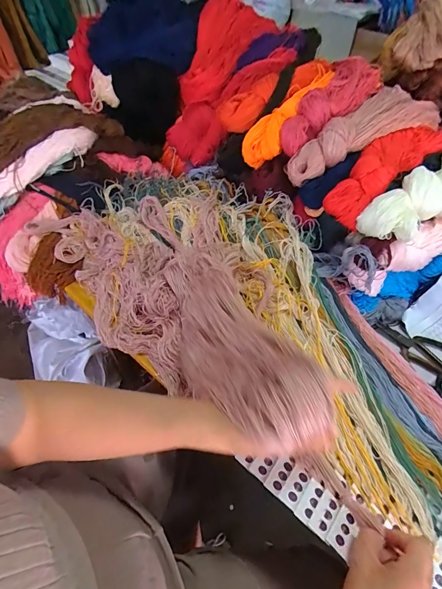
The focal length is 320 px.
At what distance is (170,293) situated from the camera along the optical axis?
1.741ft

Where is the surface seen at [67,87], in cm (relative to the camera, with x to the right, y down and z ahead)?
(-43.9, -59.2, 92.6)

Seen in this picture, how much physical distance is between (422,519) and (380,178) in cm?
47.4

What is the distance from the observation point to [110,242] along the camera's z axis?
66.1 centimetres

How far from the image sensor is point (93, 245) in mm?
658

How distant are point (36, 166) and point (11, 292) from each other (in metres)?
0.276

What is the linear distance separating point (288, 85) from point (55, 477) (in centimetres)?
73.8

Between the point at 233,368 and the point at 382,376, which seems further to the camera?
the point at 382,376

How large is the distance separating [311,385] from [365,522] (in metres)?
0.173

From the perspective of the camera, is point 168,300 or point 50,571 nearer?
point 50,571

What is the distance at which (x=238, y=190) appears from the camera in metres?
0.664

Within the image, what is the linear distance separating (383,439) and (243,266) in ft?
1.116

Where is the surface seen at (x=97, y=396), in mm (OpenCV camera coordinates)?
(-138, 114, 361)

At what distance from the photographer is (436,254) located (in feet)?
1.782

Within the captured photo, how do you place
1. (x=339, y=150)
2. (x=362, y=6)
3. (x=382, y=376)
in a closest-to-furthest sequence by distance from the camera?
(x=382, y=376), (x=339, y=150), (x=362, y=6)

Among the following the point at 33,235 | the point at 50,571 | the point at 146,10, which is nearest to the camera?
the point at 50,571

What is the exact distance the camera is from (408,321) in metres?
0.573

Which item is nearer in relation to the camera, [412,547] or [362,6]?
[412,547]

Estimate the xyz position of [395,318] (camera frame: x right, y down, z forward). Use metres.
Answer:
(0.314, 0.044, 0.584)

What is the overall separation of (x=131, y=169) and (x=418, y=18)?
2.311 feet

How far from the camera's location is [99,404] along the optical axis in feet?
1.155

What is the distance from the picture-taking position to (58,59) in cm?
95.7

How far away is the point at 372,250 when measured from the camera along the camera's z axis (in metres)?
0.514
